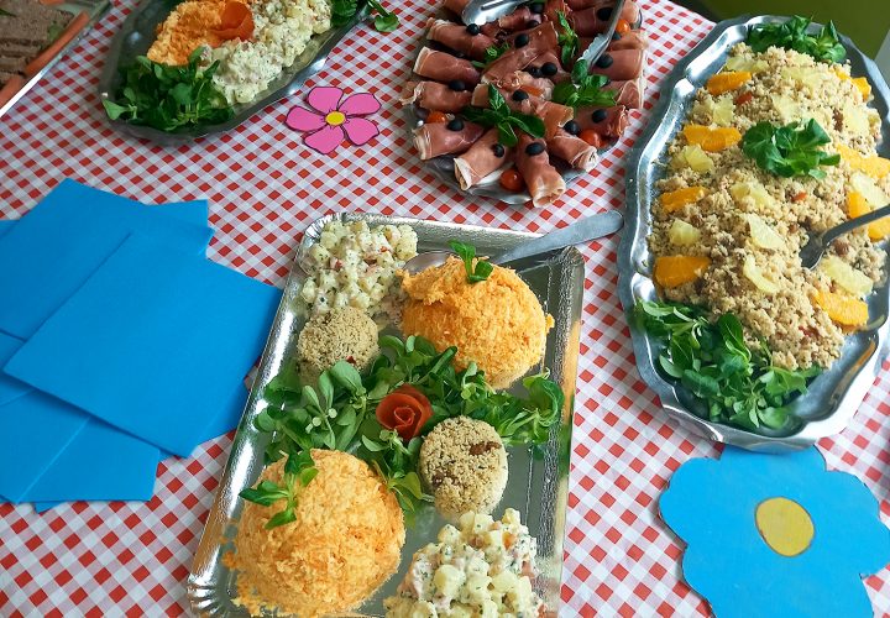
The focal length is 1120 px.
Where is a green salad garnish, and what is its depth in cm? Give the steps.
Pixel: (721, 365)
Opposite edges: (634, 308), (788, 412)
Size in the image = √((788 - 634)² + (412 - 308)²) = 186 px
Real size ≈ 16.2 cm
Depth = focal length · real size / size in the image = 1120 · 16.2 / 186 = 97.5 cm
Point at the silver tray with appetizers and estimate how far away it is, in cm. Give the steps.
Pixel: (425, 525)
Opposite edges: (244, 614), (563, 251)
Size in the image = √((563 - 244)² + (614 - 251)²) = 483 px
Real size ≈ 41.8 cm
Depth = focal length · real size / size in the image = 1120 · 41.8 / 483 = 96.9 cm
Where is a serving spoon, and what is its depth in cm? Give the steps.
Pixel: (535, 245)
Opposite edges: (404, 267), (622, 223)
Size in the image = √((622 - 404)² + (267 - 223)²) = 222 px
Real size ≈ 21.6 cm
Depth = focal length · real size / size in the image = 1120 · 21.6 / 222 = 109.0 cm
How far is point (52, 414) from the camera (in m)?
1.01
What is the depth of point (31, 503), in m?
0.97
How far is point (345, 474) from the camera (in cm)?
90.1
